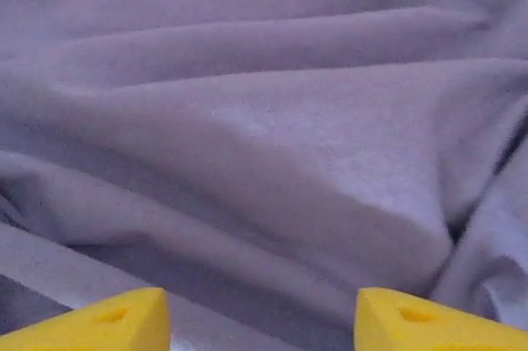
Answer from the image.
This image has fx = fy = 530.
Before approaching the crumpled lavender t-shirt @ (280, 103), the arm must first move 6 millimeters right and 4 millimeters up.
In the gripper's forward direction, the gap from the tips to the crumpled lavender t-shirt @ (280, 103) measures 83 millimeters.
